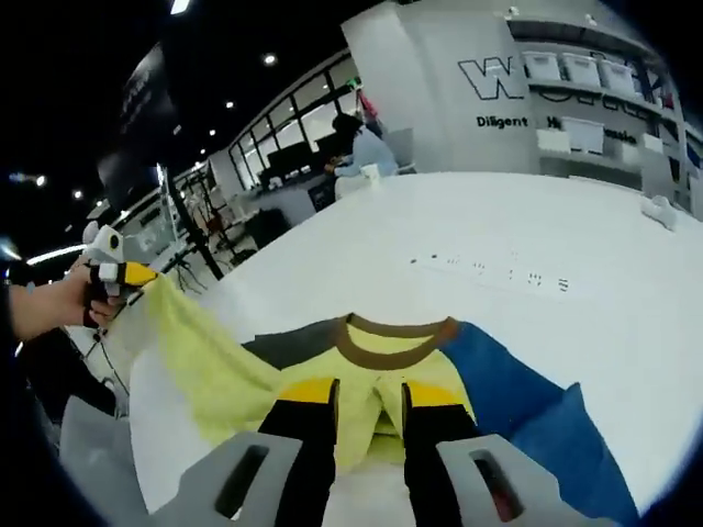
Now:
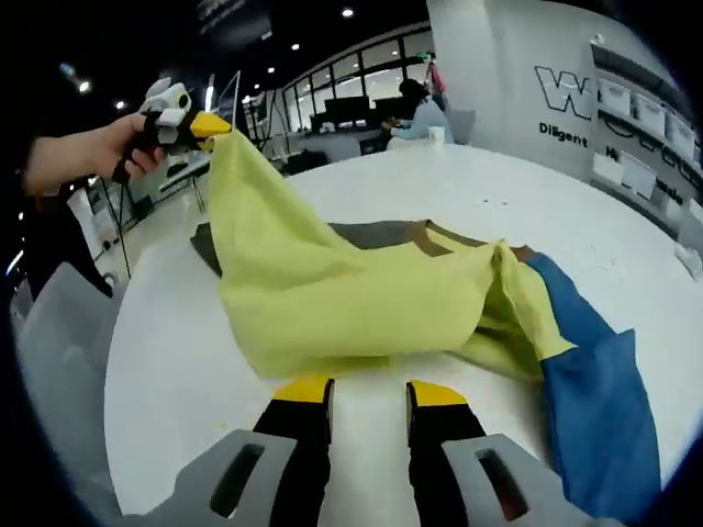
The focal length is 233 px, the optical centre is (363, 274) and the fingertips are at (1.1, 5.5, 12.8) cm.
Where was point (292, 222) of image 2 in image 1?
[225, 358]
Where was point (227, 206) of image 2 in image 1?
[176, 349]
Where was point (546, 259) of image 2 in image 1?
[473, 330]
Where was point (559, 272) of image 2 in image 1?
[488, 343]
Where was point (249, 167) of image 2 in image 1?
[182, 313]
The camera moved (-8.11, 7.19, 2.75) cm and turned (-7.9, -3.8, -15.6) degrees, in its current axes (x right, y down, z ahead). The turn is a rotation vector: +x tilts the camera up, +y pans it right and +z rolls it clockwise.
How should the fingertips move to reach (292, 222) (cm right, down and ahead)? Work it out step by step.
Match in image 1: (225, 358)
Lens distortion: too large to triangulate
Depth ≈ 20.3 cm
Right of the camera ≈ -6.5 cm
Down from the camera ≈ -4.8 cm
From the fingertips = (right, down, depth) − fingertips = (-6.5, -4.8, 20.3) − (1.1, 5.5, 12.8) = (-7.6, -10.3, 7.5) cm
Between the fingers? no
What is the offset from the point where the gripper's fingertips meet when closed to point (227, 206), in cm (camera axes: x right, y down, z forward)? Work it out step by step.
Match in image 1: (176, 349)
Lens distortion: too large to triangulate
Depth ≈ 18.3 cm
Right of the camera ≈ -12.6 cm
Down from the camera ≈ -6.3 cm
From the fingertips = (right, down, depth) − fingertips = (-12.6, -6.3, 18.3) − (1.1, 5.5, 12.8) = (-13.7, -11.8, 5.5) cm
Between the fingers? no
